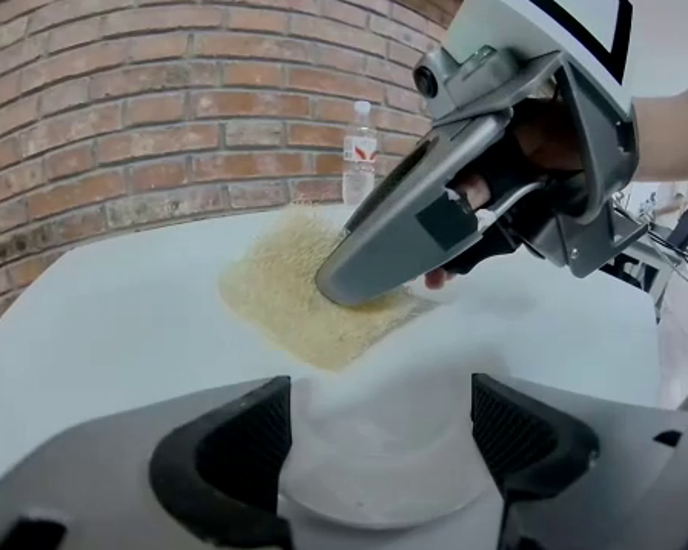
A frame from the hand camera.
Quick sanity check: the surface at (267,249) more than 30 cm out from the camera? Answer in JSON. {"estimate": false}
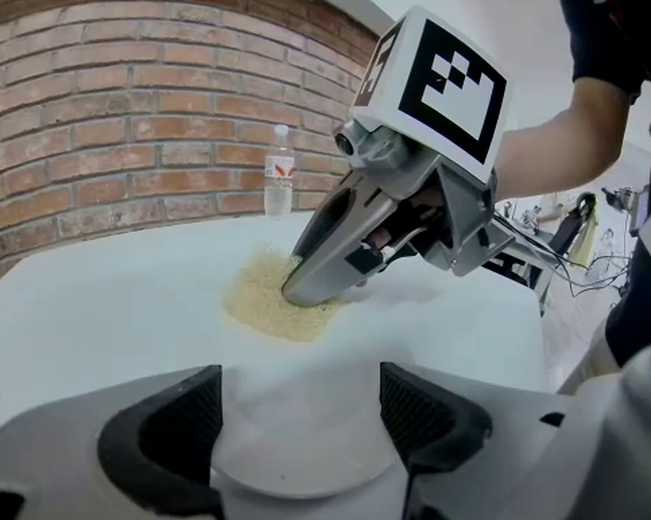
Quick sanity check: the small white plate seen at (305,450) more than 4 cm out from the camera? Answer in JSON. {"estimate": true}
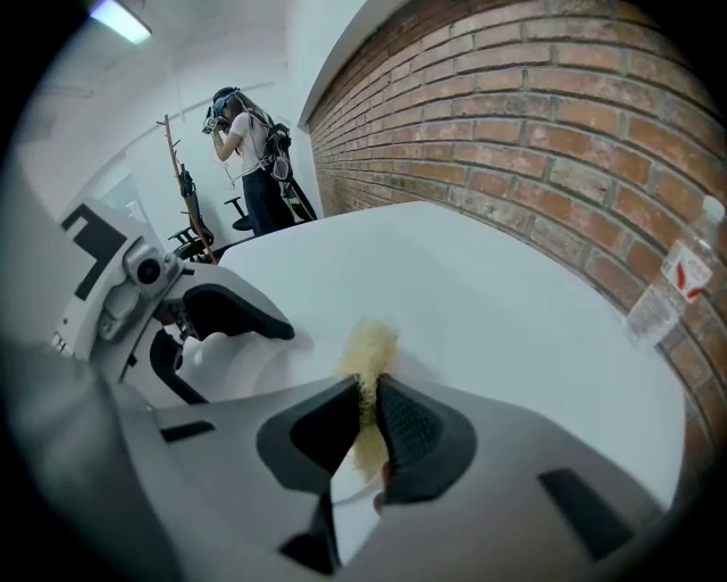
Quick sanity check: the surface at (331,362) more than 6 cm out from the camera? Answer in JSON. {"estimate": true}
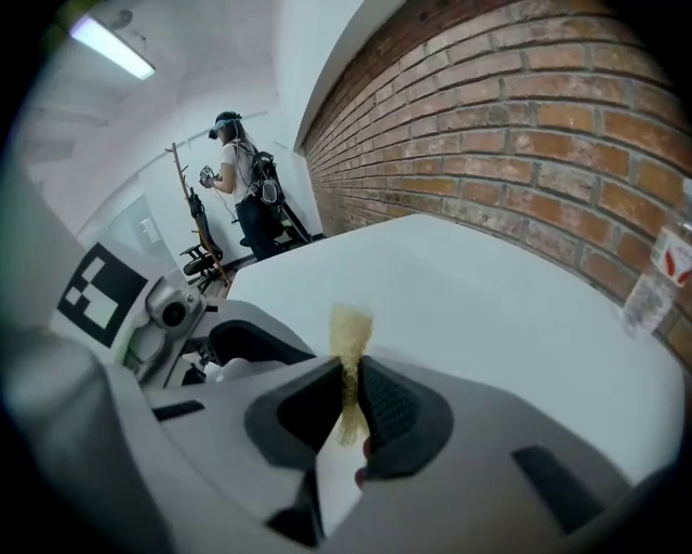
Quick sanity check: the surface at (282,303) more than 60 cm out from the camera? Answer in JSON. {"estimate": false}
